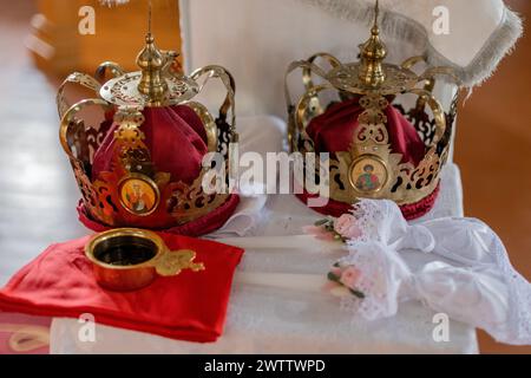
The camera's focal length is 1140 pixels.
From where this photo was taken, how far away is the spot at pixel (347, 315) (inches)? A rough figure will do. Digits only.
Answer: 50
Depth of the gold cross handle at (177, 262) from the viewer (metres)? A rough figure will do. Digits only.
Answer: 1.33
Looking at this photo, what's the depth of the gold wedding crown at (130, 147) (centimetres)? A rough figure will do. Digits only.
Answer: 139
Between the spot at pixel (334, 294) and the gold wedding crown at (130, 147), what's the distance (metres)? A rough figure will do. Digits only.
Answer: 0.31
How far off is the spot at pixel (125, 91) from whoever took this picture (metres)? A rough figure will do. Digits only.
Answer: 1.41
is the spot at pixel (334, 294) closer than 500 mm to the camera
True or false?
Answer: false
